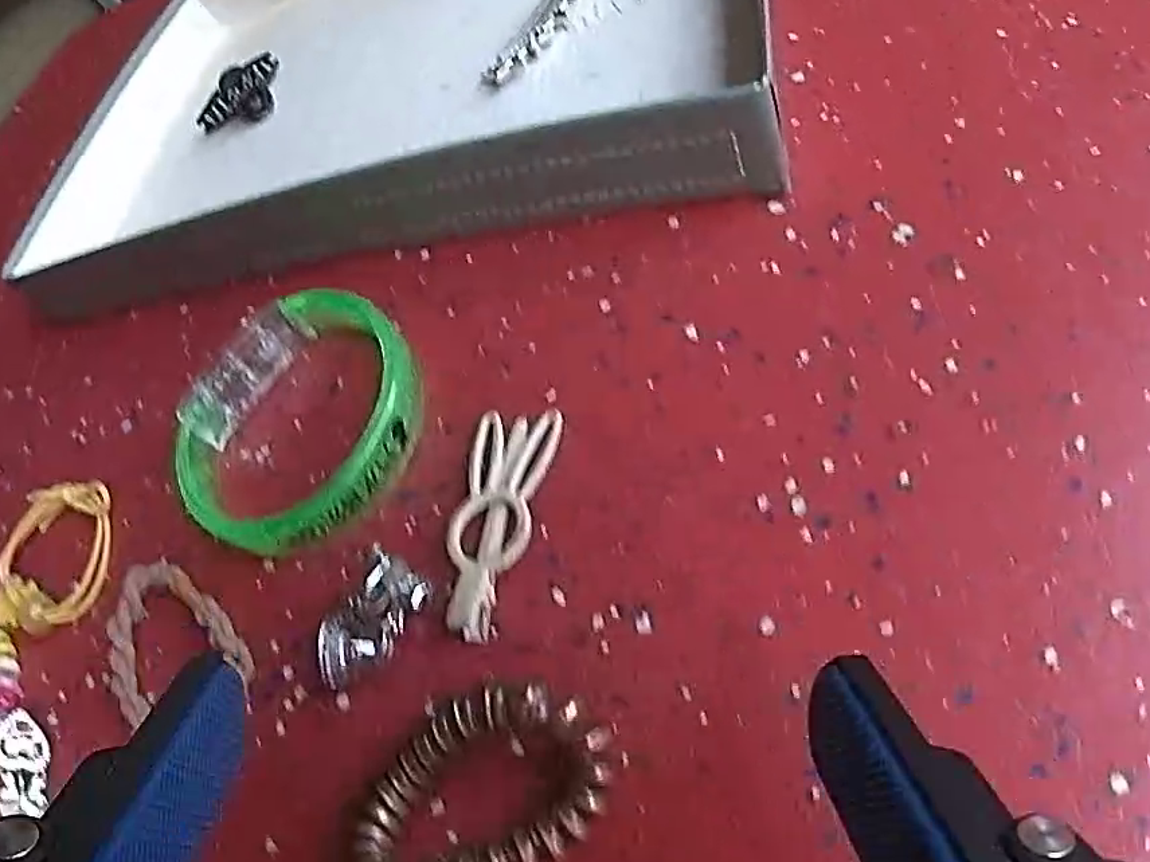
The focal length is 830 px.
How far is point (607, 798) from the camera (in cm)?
14.9
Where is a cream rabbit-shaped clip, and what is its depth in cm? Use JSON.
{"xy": [496, 521], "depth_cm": 18.2}
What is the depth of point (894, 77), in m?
0.204
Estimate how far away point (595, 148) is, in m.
0.195
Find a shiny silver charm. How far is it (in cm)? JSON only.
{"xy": [372, 615], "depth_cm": 18.0}
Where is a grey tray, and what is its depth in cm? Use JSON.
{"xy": [413, 192], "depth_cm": 21.7}
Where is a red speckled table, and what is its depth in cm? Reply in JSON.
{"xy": [1084, 206], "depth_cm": 16.4}
